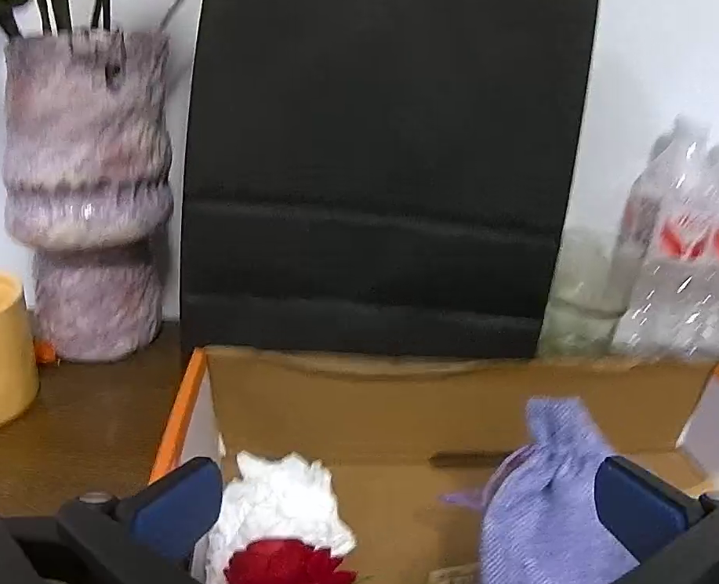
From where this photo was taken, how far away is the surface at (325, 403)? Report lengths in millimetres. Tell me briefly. The camera is 320 millimeters from the surface at (325, 403).
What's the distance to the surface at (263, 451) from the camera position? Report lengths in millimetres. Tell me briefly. Looks like 328 millimeters.
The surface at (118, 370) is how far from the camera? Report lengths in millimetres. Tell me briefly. 412 millimeters or so.
